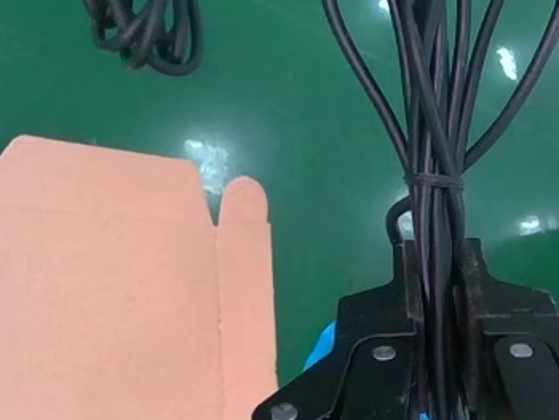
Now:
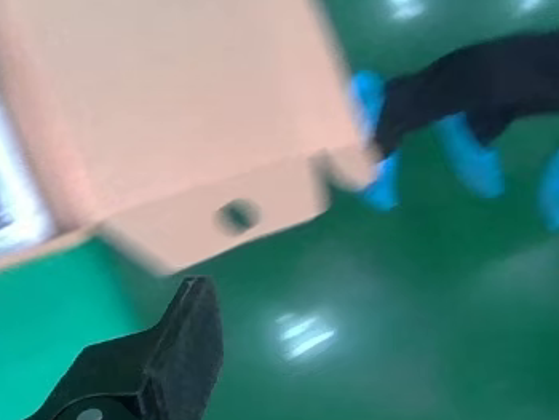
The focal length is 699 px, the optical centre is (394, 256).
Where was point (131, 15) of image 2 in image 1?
[85, 373]
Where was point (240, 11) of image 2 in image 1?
[196, 376]
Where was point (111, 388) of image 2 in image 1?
on the gripper
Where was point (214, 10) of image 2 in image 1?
[171, 373]
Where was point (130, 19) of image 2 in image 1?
[81, 378]
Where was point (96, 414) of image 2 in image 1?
on the gripper
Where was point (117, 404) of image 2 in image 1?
on the gripper
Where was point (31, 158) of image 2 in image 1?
out of view
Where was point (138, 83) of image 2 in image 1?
out of view
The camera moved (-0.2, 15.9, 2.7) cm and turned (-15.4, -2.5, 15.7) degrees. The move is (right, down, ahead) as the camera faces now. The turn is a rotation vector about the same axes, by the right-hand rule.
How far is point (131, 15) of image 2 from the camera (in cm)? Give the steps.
Match in image 1: (85, 373)
Lens distortion: small
With the camera's turn undone = (85, 373) rotated by (15.4, 2.5, -15.7) degrees = (143, 258)
Parallax in y = 258 - 15 = 243 px
Pixels from centre = 258 - 256 = 2 px
Depth = (focal length · move down - pixels from centre · move ahead) / parallax = (699 · 15.9 - 2 · 2.7) / 243 = (11114.1 - 5.4) / 243 = 11108.7 / 243 = 45.7 cm
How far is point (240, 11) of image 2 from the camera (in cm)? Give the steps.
Match in image 1: (196, 376)
Lens distortion: small
With the camera's turn undone = (196, 376) rotated by (15.4, 2.5, -15.7) degrees = (245, 232)
Parallax in y = 232 - 11 = 221 px
Pixels from centre = 232 - 256 = -24 px
Depth = (focal length · move down - pixels from centre · move ahead) / parallax = (699 · 15.9 - (-24) · 2.7) / 221 = (11114.1 - (-64.8)) / 221 = 11178.9 / 221 = 50.6 cm
